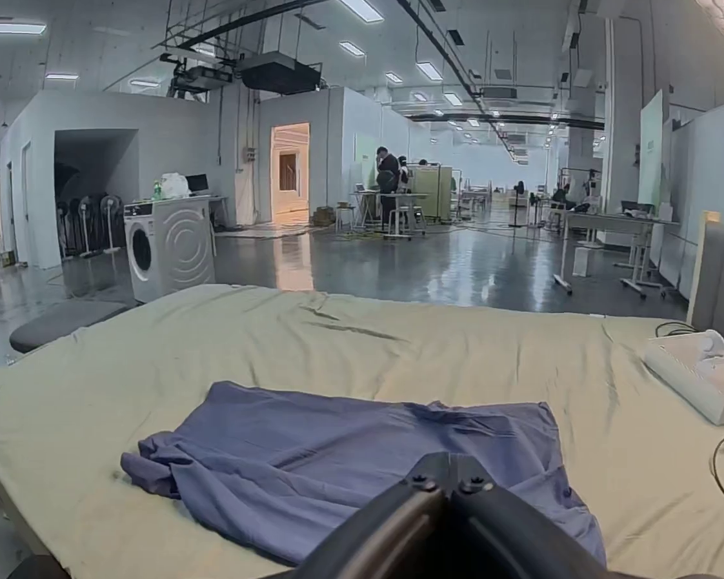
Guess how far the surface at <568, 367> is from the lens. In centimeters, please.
around 70.5 cm

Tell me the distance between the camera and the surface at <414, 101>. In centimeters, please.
around 720.8 cm

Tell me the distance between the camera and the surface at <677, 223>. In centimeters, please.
around 256.5 cm

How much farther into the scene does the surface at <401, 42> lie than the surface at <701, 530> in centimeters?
around 624.3 cm

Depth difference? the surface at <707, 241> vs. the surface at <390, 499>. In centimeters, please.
around 67.8 cm

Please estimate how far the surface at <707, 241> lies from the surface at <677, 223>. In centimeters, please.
around 269.4 cm

